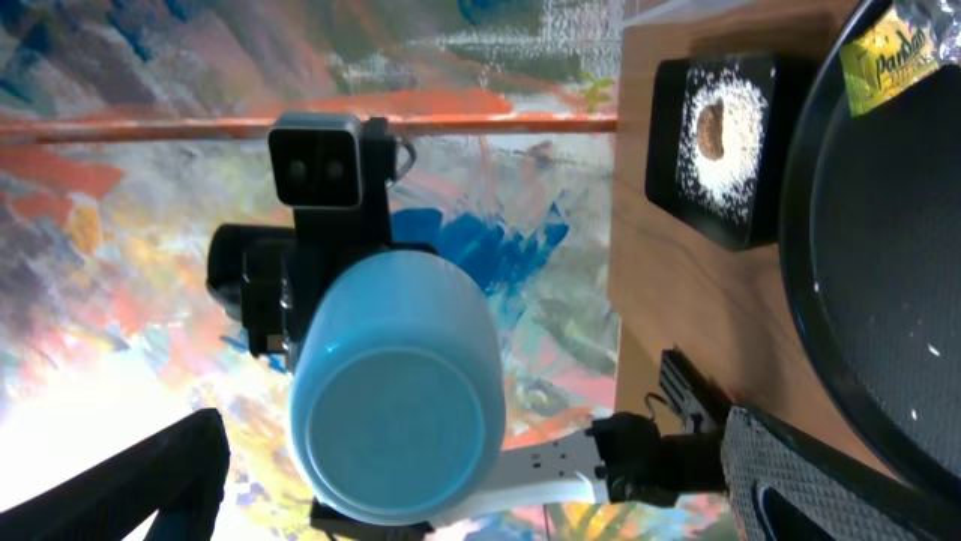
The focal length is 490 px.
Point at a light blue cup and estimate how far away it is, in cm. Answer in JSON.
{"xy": [398, 388], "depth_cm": 13.2}
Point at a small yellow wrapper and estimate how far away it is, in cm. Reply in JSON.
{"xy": [889, 59], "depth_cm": 32.2}
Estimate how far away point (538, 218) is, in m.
1.023
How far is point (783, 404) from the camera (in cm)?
46.7
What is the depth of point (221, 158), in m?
0.963
